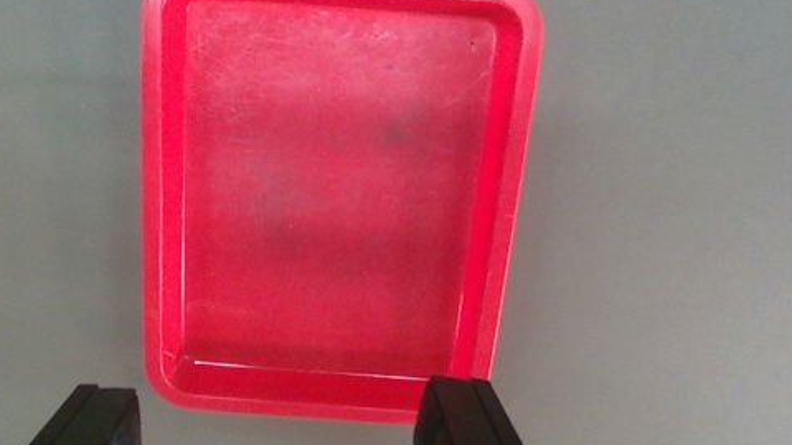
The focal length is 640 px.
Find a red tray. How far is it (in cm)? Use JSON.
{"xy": [337, 114], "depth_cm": 46.1}
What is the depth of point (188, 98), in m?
0.462
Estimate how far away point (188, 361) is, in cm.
51.5
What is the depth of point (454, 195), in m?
0.475
